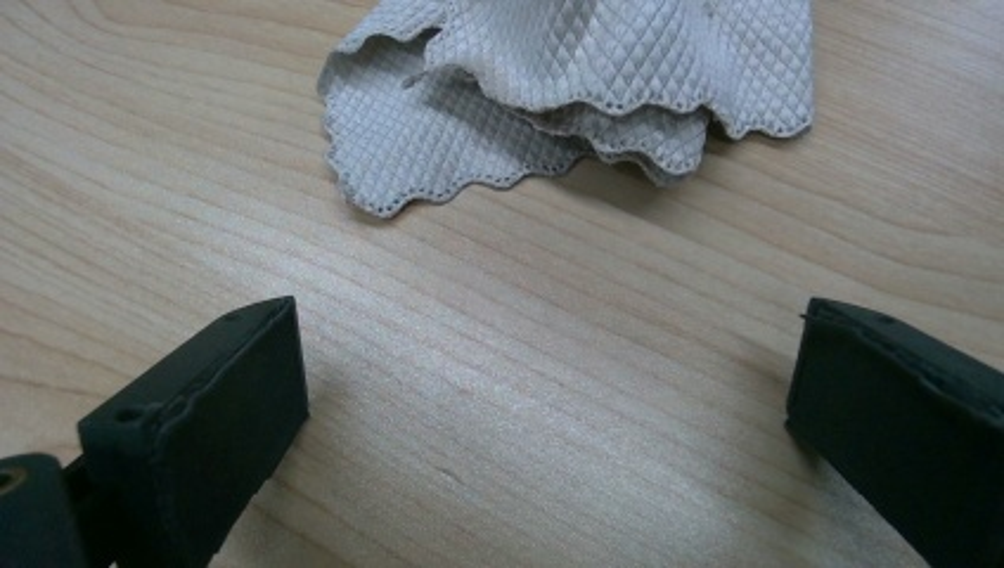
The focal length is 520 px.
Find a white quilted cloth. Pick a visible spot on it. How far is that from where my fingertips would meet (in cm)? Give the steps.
Where the fingertips would meet: at (541, 313), depth: about 11.2 cm
White quilted cloth: at (626, 57), depth: about 10.0 cm
Ahead = object depth - fingertip depth = 10.0 - 11.2 = -1.2 cm
Right of the fingertips: about 1.6 cm
Down from the fingertips: about -5.0 cm
Distance = sqrt(ahead^2 + right^2 + down^2) = sqrt((-1.2)^2 + 1.6^2 + (-5.0)^2) = 5.4 cm
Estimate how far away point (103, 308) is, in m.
0.106
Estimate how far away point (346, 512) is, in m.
0.088
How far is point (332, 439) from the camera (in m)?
0.094
